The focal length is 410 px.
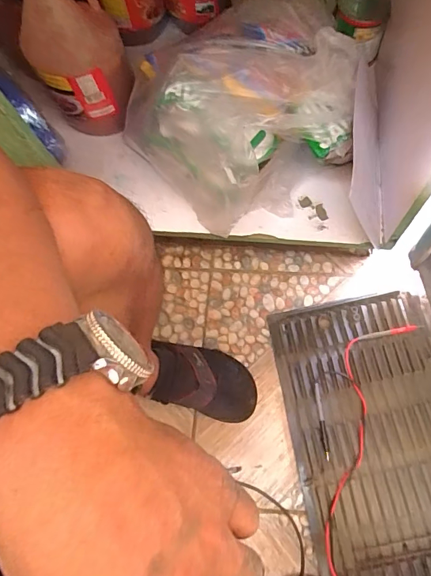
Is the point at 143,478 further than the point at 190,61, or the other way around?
the point at 190,61

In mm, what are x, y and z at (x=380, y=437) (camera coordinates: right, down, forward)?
(269, 235, 650)

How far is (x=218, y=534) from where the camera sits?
19.7cm

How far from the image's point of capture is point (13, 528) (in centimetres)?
16.5

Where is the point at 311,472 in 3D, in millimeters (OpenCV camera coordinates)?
(159, 286, 665)

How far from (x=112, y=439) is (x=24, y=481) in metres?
0.03

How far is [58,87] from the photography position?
0.68m

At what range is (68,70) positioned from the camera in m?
0.66

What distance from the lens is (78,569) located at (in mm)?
166

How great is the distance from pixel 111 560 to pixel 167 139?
0.54 meters

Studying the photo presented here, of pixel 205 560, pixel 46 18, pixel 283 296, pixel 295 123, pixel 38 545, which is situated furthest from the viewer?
pixel 283 296

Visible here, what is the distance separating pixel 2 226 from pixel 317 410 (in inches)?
23.00

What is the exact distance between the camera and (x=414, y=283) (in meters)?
0.75

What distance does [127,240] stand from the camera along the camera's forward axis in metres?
0.35

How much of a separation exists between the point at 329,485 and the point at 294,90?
0.59m

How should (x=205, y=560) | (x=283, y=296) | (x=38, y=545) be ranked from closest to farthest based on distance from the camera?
1. (x=38, y=545)
2. (x=205, y=560)
3. (x=283, y=296)

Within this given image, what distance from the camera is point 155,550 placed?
0.582 feet

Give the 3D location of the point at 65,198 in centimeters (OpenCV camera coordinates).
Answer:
(-10.3, -6.6, 31.3)

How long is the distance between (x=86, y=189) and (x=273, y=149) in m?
0.37

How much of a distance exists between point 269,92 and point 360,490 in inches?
23.95

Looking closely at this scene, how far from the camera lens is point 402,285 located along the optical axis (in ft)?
2.48

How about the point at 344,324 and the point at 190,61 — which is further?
the point at 344,324

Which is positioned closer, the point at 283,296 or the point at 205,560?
the point at 205,560
